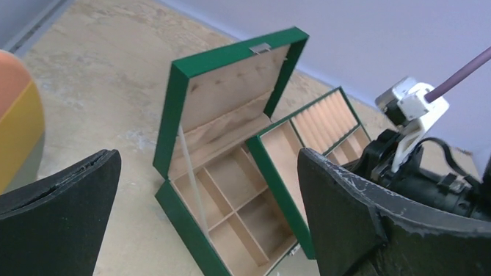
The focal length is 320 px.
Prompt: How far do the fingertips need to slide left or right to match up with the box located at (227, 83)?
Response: 1.2 centimetres to the right

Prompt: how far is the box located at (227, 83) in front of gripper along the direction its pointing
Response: ~20.8 centimetres

